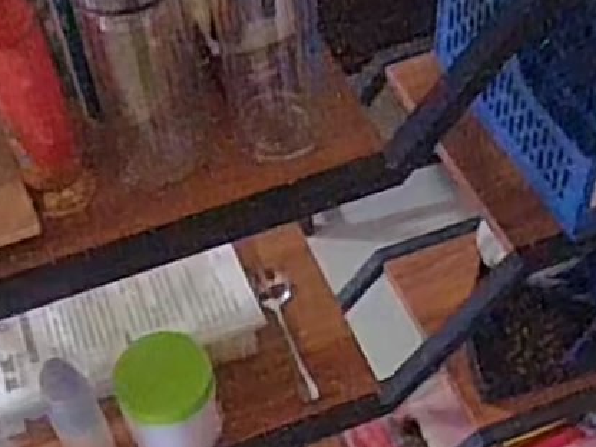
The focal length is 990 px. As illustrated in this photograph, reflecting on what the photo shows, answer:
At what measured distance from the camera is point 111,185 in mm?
700

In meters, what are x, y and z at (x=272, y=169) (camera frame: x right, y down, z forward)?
(-0.018, -0.039, 0.719)

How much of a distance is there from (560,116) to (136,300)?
1.437ft

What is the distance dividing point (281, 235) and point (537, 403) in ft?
1.406

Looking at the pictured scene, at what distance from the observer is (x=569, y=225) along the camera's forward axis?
87.7 centimetres

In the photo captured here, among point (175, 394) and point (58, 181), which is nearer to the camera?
point (58, 181)

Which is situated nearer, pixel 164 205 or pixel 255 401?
pixel 164 205

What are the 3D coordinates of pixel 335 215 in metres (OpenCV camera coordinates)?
(0.071, -0.014, 1.863)

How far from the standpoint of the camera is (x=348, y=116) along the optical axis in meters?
0.735

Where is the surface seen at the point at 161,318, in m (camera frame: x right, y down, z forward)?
(-0.136, 0.094, 0.974)

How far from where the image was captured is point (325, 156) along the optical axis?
733 millimetres

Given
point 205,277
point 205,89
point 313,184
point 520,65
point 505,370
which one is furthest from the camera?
point 505,370

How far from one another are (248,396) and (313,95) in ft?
1.302

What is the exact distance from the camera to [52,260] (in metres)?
0.707

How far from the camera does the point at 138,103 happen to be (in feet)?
2.183

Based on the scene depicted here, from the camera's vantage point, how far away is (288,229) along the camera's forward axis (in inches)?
41.20

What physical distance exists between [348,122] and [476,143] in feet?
1.424

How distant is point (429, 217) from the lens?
1.816 metres

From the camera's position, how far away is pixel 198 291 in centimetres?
98.4

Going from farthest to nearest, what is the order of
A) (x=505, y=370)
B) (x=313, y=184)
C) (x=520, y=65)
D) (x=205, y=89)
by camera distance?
(x=505, y=370) > (x=520, y=65) > (x=313, y=184) > (x=205, y=89)

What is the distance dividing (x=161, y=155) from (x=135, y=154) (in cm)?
1.8

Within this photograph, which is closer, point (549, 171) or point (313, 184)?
point (313, 184)

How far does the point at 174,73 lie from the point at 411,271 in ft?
2.045
